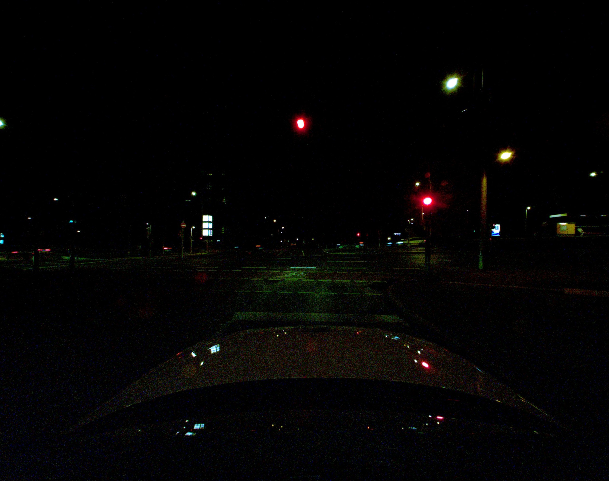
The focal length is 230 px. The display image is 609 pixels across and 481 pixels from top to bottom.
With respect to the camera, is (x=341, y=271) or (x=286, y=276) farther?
(x=341, y=271)

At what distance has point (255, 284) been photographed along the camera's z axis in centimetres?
823

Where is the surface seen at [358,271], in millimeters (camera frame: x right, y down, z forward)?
(2518, 1632, 11573)

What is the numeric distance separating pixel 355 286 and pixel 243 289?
374cm

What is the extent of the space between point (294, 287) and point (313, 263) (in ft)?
26.3

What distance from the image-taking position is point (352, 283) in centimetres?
839

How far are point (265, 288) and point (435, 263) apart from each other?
12352 mm

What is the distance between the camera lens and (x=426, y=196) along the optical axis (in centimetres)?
861

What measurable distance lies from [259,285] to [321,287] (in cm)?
214

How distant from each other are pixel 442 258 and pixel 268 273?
13.9 m

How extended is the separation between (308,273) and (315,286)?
3109mm

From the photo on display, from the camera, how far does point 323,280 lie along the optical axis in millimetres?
9135

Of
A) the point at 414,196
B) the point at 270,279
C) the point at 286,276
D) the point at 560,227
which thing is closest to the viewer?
the point at 270,279

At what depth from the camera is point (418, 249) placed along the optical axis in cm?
2855

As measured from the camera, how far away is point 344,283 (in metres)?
8.48

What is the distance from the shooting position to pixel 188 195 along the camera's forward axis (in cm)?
6023

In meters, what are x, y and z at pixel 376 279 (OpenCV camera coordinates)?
(2.80, 1.63, 9.36)

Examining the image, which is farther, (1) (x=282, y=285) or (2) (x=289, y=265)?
(2) (x=289, y=265)

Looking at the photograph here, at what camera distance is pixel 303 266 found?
13743mm

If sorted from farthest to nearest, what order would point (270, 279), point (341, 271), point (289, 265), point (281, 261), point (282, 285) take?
1. point (281, 261)
2. point (289, 265)
3. point (341, 271)
4. point (270, 279)
5. point (282, 285)

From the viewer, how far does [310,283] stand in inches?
331

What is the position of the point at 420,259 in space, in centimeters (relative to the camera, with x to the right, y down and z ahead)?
(861, 152, 1755)
